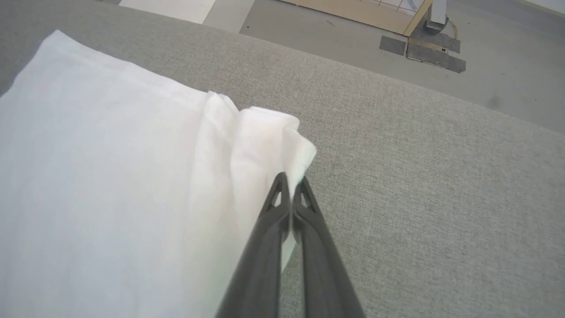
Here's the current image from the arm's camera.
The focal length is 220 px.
| distance from camera to the garment seen at x=110, y=176 | 147 mm |
| proximity winner the spot at pixel x=449, y=173 vs the spot at pixel x=326, y=43 | the spot at pixel x=449, y=173 |
| the spot at pixel x=192, y=13 vs the spot at pixel x=75, y=69 depth delta | 288 mm |
| direct distance the spot at pixel x=75, y=69–the garment seen at x=110, y=176 | 106 mm |
| the spot at pixel x=192, y=13 to the spot at pixel x=390, y=104 dist | 485 mm |
| the spot at pixel x=390, y=104 depth value | 175 mm |
